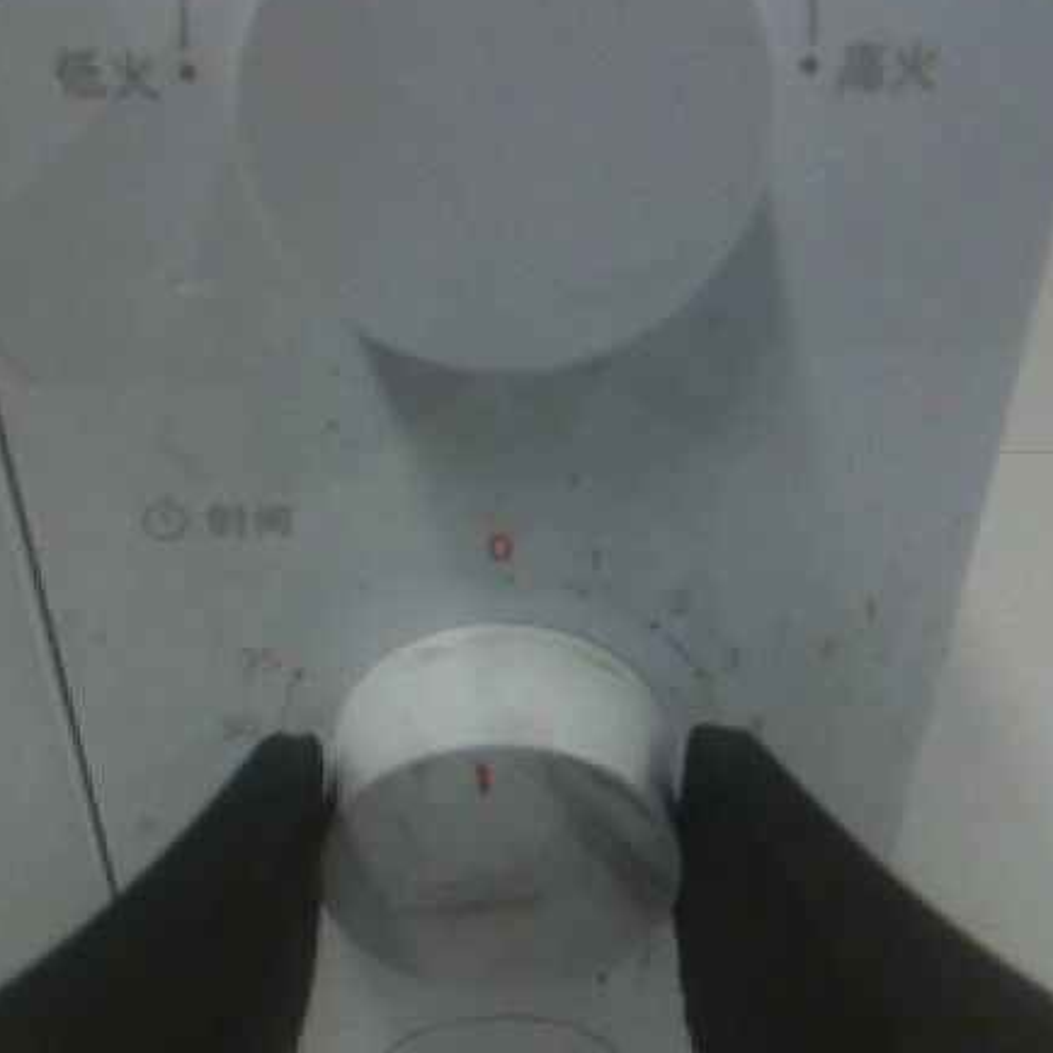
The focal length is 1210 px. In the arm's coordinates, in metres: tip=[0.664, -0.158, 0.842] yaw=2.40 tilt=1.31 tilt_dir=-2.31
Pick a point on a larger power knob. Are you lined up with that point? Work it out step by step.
Larger power knob: at (508, 151)
Where the gripper would land, going straight down: (494, 817)
Offset right in the picture: about -0.001 m
Offset up in the picture: about 0.004 m
Picture right, in the arm's axes = (cos(yaw), sin(yaw)) = (cos(2.40), sin(2.40)) = (-0.737, 0.675)
Picture up, in the arm's axes = (-sin(yaw), cos(yaw)) = (-0.675, -0.737)
Move = offset right * picture right + offset up * picture up = -0.001 * (-0.737, 0.675) + 0.004 * (-0.675, -0.737) = (-0.002, -0.004) m
New position = tip + move = (0.664, -0.158) + (-0.002, -0.004) = (0.662, -0.162) m
Length of the move = sqrt((-0.002)^2 + (-0.004)^2) = 0.004 m
Lined up (within 0.02 m)? 0.004 < 0.02, so yes
